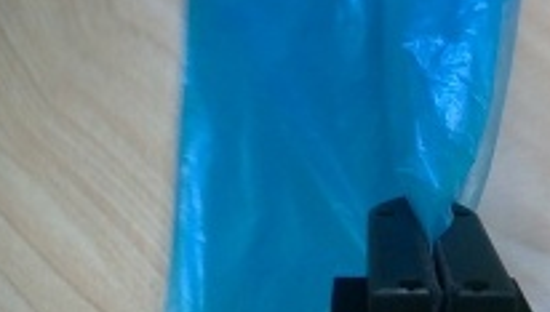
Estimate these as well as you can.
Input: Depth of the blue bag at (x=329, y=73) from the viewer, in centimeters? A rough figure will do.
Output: It's about 17cm away.
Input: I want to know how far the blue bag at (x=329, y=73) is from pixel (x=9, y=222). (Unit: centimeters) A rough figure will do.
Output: I get 10cm.
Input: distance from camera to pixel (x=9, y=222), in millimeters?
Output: Pixel (x=9, y=222) sits about 164mm away.
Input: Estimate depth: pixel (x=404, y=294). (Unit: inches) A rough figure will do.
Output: Depth: 3in.
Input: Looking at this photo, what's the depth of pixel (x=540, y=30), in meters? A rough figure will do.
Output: 0.18m from the camera.
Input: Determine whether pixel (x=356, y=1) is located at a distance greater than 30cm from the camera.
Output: Nope.
